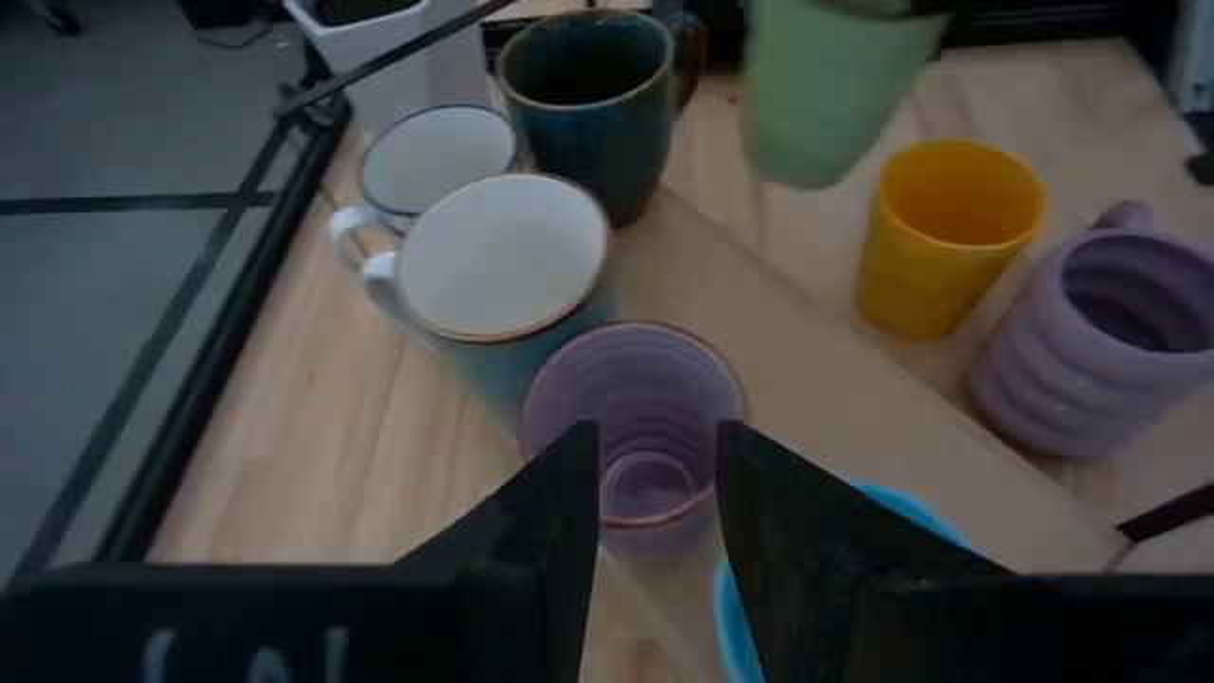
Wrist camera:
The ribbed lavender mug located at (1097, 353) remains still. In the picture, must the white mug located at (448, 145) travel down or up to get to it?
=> down
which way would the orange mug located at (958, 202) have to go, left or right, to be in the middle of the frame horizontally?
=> left
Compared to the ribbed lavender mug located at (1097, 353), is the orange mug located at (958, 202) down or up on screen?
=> up
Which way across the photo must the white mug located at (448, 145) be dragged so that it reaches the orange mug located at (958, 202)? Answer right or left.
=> right
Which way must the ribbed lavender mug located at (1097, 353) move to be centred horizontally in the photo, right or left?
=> left
